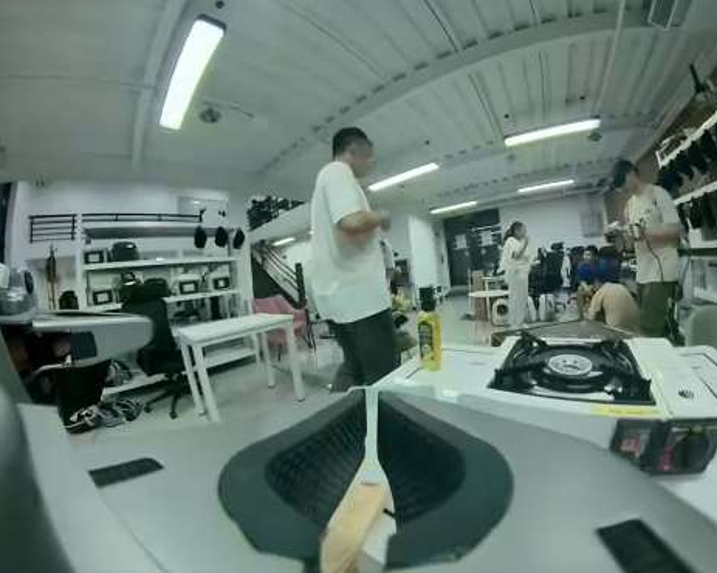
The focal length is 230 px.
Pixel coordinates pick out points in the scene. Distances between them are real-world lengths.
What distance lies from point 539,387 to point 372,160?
4.10 meters

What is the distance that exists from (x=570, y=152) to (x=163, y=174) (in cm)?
695.8

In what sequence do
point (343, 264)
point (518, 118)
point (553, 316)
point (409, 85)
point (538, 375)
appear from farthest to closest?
1. point (553, 316)
2. point (518, 118)
3. point (409, 85)
4. point (343, 264)
5. point (538, 375)

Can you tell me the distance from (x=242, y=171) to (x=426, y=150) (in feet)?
10.15

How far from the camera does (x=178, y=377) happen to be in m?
2.05

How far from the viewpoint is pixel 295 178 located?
158.77 inches

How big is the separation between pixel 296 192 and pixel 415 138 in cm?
247.2

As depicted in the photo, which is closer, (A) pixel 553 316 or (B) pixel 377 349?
(B) pixel 377 349

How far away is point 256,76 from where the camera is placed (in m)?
1.63

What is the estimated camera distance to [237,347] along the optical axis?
3.39 meters

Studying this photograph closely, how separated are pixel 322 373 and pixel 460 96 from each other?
142.98 inches

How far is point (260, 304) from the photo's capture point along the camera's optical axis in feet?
11.76

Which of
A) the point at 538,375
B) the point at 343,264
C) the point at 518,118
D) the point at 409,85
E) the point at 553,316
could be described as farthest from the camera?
the point at 553,316

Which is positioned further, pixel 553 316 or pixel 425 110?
pixel 553 316

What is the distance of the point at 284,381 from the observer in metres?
2.50

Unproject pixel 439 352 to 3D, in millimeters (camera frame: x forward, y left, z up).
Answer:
(561, -201, -168)

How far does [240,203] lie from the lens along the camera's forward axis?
11.760 feet

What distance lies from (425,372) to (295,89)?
2707 mm

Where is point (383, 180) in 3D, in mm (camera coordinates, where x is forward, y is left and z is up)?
(3614, -398, 1747)

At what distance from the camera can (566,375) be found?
259mm

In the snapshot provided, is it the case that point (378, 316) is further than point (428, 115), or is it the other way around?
point (428, 115)

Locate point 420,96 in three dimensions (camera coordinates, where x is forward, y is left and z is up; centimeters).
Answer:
(213.6, -68.1, 215.2)

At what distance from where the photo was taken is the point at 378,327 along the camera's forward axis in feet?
3.41
